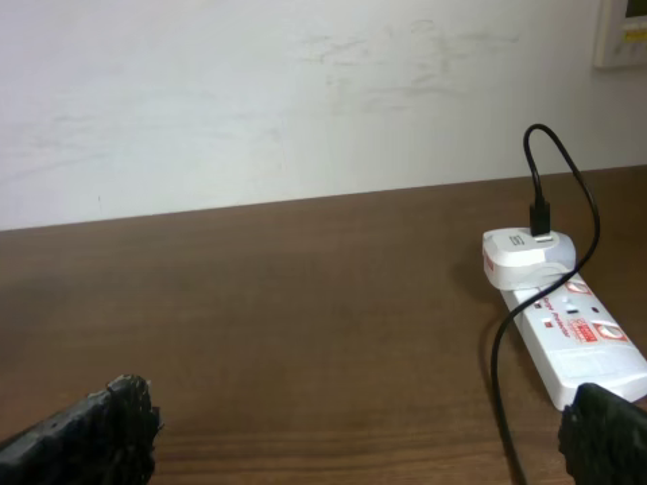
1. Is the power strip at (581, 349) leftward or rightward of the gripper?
right
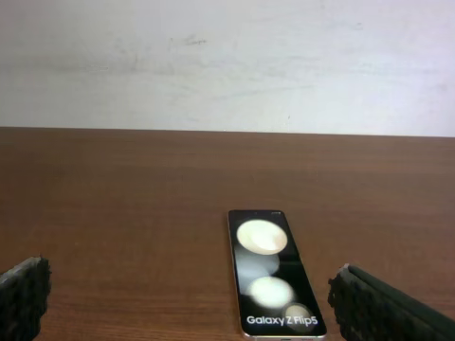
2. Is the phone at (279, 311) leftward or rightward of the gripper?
right
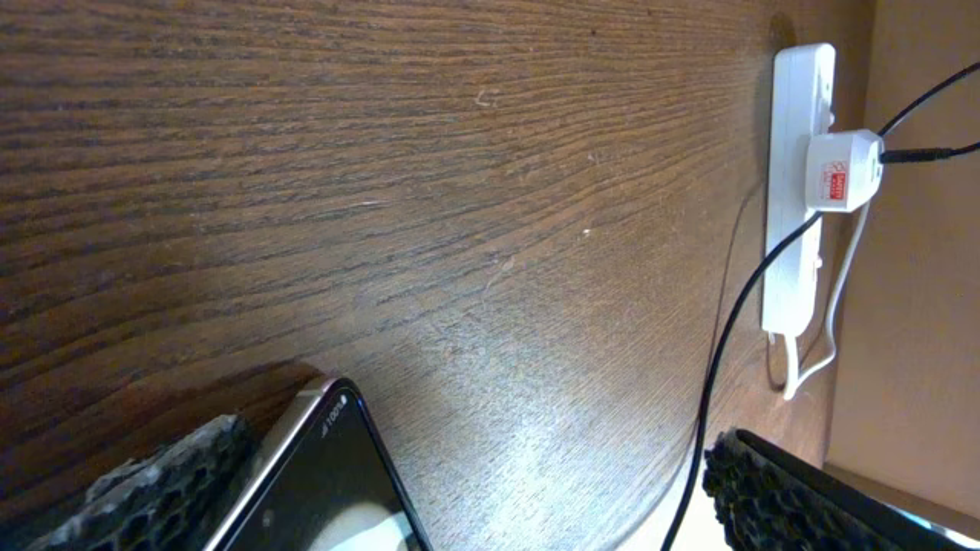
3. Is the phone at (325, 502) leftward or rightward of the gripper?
left
